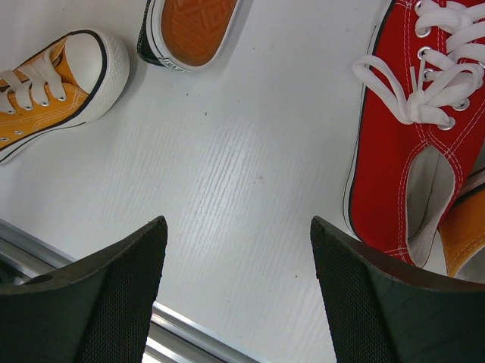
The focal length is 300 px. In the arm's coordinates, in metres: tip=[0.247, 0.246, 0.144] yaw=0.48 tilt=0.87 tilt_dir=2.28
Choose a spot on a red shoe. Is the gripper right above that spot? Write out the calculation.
Red shoe: at (421, 134)
Where the gripper would land: (276, 201)
Gap right in the picture: about 0.111 m
Gap up in the picture: about 0.053 m
Picture right, in the arm's axes = (cos(yaw), sin(yaw)) = (cos(0.48), sin(0.48)) = (0.887, 0.462)
Picture up, in the arm's axes = (-sin(yaw), cos(yaw)) = (-0.462, 0.887)
Move = gap right * picture right + gap up * picture up = 0.111 * (0.887, 0.462) + 0.053 * (-0.462, 0.887) = (0.074, 0.098) m
Target = tip + move = (0.247, 0.246) + (0.074, 0.098) = (0.321, 0.344) m
Length of the move = sqrt(0.074^2 + 0.098^2) = 0.123 m
Lined up (within 0.02 m)? 0.123 >= 0.02, so no
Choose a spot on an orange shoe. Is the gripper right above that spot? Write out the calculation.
Orange shoe: at (71, 82)
Where the gripper would land: (276, 201)
Gap right in the picture: about -0.186 m
Gap up in the picture: about 0.114 m
Picture right, in the arm's axes = (cos(yaw), sin(yaw)) = (cos(0.48), sin(0.48)) = (0.887, 0.462)
Picture up, in the arm's axes = (-sin(yaw), cos(yaw)) = (-0.462, 0.887)
Move = gap right * picture right + gap up * picture up = -0.186 * (0.887, 0.462) + 0.114 * (-0.462, 0.887) = (-0.218, 0.015) m
Target = tip + move = (0.247, 0.246) + (-0.218, 0.015) = (0.029, 0.261) m
Length of the move = sqrt((-0.218)^2 + 0.015^2) = 0.219 m
Lined up (within 0.02 m)? 0.219 >= 0.02, so no
